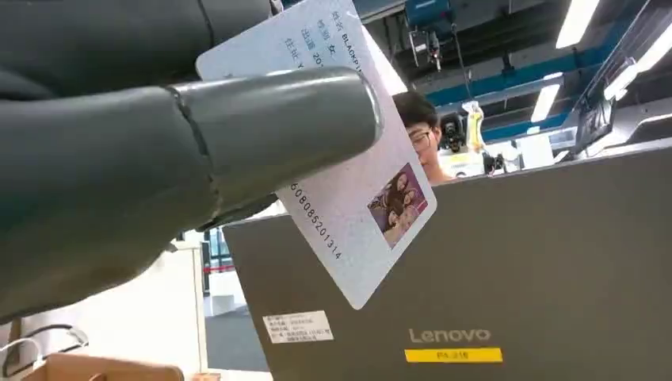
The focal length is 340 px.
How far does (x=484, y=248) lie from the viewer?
0.247 m

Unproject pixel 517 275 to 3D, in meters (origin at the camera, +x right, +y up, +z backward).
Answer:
(0.125, -0.057, -0.246)

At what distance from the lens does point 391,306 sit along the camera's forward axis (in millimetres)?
277

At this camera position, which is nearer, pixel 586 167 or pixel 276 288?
pixel 586 167

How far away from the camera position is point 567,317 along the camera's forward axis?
24.3 cm

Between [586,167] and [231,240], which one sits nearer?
[586,167]

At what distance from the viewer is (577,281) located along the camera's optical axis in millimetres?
237

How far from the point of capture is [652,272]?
0.737ft

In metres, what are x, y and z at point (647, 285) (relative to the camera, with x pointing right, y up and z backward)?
(0.204, -0.060, -0.227)

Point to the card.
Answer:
(358, 208)

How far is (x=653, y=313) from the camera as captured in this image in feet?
0.753

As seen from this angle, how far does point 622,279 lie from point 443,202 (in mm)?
130

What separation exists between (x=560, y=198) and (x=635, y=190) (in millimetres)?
44

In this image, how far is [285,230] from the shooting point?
289 millimetres

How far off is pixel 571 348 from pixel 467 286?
0.086 m

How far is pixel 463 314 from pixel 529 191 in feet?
0.344

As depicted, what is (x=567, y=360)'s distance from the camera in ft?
0.816
